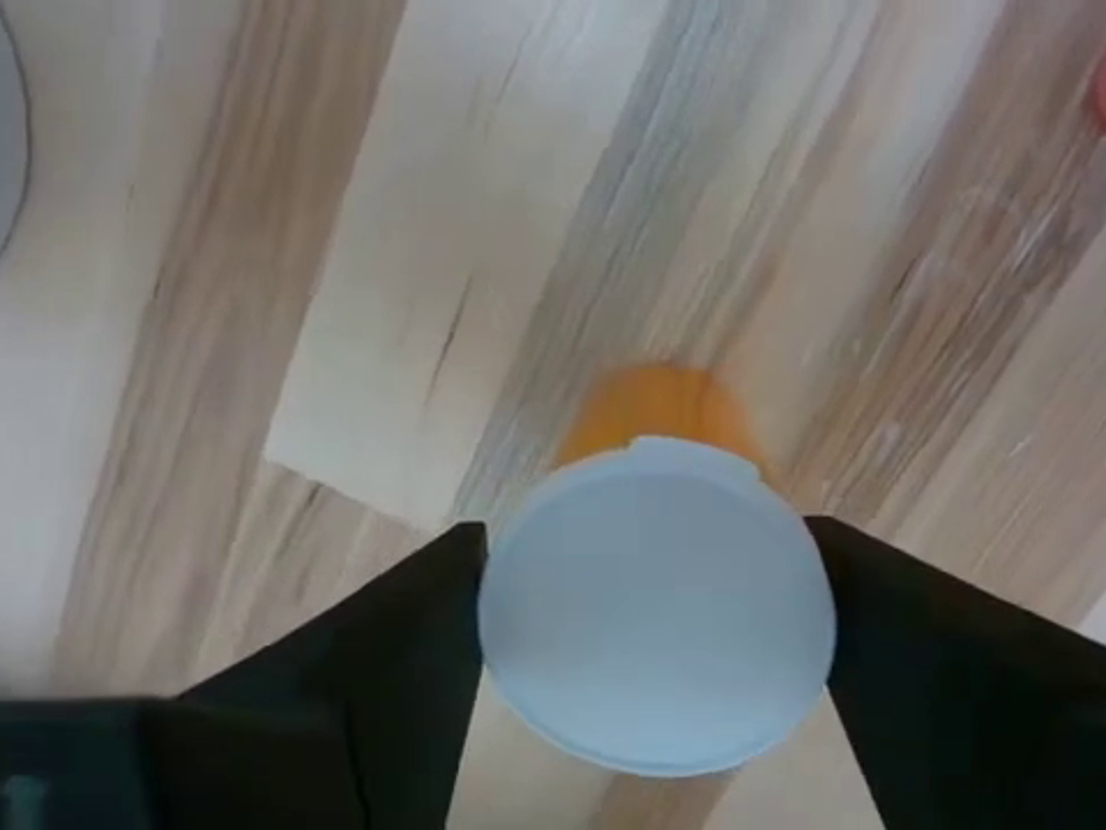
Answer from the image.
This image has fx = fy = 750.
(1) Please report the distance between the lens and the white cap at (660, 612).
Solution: ~86 mm
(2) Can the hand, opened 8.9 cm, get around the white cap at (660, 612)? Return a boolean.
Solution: true
